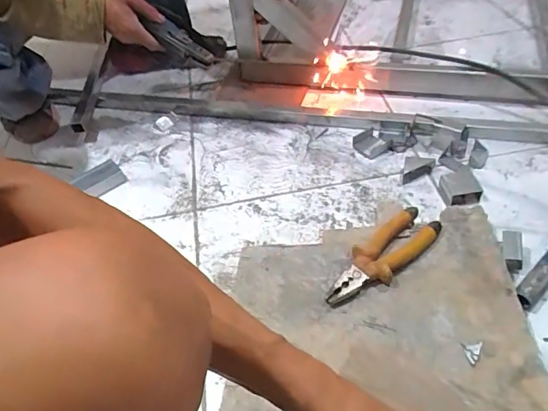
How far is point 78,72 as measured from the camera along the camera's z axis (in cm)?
102.9

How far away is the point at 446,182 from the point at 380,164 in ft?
0.381

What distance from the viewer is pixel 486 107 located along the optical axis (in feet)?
2.847

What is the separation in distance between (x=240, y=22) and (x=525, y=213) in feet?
2.093

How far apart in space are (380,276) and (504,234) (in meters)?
0.187

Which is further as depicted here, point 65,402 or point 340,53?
point 340,53

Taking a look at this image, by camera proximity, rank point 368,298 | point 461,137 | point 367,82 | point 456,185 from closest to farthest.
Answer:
point 368,298 < point 456,185 < point 461,137 < point 367,82

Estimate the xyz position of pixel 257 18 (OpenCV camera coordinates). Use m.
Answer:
(-0.031, -0.362, 0.858)

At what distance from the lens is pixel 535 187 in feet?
2.342

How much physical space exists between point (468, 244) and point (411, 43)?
64.4 centimetres

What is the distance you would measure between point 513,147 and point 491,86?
15.5 centimetres

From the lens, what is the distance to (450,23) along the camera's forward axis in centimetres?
107.8

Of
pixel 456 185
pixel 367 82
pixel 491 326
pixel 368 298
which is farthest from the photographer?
pixel 367 82

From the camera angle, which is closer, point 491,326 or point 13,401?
point 13,401

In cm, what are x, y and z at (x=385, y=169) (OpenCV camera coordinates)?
(19.1, -6.2, 76.6)

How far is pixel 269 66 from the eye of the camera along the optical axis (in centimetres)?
90.5

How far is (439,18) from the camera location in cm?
107.7

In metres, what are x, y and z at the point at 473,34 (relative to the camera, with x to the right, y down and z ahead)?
(0.480, -0.411, 1.071)

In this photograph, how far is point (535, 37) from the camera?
101.5 centimetres

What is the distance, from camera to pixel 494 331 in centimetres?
53.7

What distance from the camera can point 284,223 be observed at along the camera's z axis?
705 mm

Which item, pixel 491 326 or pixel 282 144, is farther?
pixel 282 144

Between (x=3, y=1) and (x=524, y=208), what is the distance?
0.869 m
